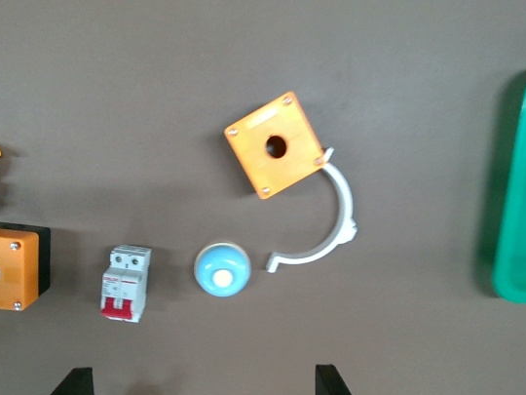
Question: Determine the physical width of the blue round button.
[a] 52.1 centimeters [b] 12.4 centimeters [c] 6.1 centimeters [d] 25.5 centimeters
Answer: [c] 6.1 centimeters

